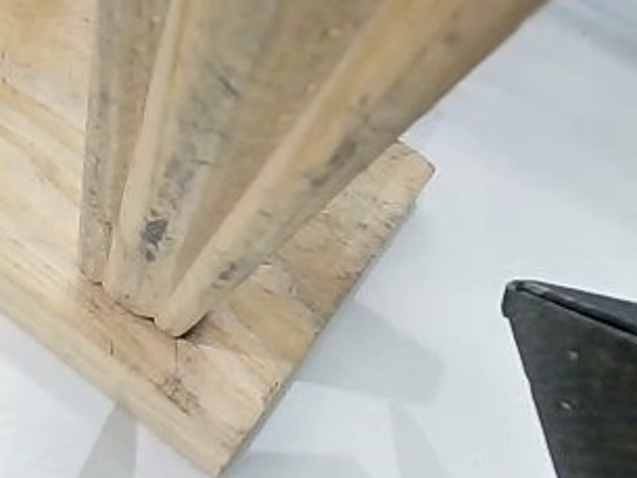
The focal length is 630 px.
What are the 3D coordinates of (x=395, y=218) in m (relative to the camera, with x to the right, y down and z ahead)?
(0.026, -0.007, 0.224)

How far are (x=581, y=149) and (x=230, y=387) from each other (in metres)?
0.227

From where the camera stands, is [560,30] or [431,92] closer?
[431,92]

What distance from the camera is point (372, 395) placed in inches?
8.24

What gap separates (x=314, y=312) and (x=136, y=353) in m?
0.056

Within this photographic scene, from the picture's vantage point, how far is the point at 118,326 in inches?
6.58

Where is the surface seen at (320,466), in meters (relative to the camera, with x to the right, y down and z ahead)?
(0.000, 0.069, 0.190)

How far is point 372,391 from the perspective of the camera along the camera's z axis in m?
0.210

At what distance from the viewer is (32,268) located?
0.552 feet

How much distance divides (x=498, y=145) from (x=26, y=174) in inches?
8.21

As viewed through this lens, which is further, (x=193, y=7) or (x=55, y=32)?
(x=55, y=32)

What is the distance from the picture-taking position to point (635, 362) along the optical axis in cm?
7.2

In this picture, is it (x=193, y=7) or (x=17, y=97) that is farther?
(x=17, y=97)

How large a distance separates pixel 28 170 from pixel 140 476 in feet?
0.318

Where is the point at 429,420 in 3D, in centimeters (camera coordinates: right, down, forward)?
(3.6, 6.0, 21.2)

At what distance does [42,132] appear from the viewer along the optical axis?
0.194 m

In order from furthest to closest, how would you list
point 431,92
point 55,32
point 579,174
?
point 579,174 > point 55,32 > point 431,92

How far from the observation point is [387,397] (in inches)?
8.30

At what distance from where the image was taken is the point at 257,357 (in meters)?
0.178

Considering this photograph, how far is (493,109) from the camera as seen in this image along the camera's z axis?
1.040ft

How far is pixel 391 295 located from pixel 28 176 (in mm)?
130

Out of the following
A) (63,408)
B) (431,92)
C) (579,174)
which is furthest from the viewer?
(579,174)
